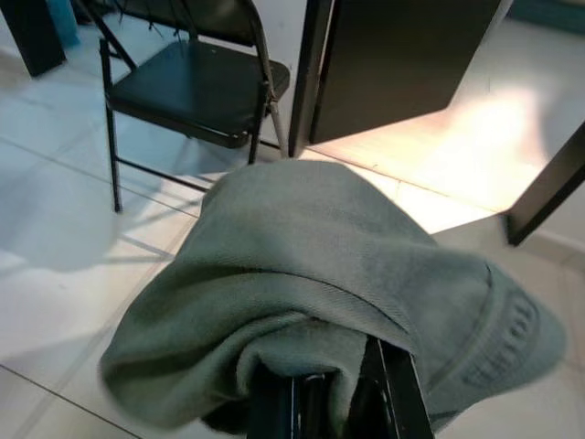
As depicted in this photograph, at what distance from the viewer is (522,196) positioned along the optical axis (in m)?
1.207

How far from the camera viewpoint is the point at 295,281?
7.7 cm

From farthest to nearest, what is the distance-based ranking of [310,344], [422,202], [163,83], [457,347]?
[422,202], [163,83], [457,347], [310,344]

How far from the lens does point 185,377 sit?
0.302ft

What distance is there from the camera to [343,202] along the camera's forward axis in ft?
0.362

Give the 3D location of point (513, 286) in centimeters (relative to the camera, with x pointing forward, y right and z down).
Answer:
(12.3, 7.2, 2.3)

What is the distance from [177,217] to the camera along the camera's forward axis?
1.124 metres

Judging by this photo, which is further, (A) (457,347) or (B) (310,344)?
(A) (457,347)

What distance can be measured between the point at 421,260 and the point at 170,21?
2.550 feet

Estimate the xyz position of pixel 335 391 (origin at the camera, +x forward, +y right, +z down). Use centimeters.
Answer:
(6.7, 0.7, 3.1)

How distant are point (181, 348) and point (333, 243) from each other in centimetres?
4.4

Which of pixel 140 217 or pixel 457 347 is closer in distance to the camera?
pixel 457 347

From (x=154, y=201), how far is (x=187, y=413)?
1.135 meters

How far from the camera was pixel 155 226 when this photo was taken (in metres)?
1.091

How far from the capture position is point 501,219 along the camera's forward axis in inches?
50.40

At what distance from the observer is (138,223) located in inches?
42.96

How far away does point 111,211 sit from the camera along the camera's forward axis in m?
1.107

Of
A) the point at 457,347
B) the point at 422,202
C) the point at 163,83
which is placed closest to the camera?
the point at 457,347

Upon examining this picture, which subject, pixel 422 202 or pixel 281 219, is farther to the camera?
pixel 422 202

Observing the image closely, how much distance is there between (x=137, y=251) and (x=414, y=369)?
1062 mm

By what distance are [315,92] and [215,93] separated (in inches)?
16.73

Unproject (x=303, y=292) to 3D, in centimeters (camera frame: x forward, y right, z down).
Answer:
(7.5, 0.2, 1.5)
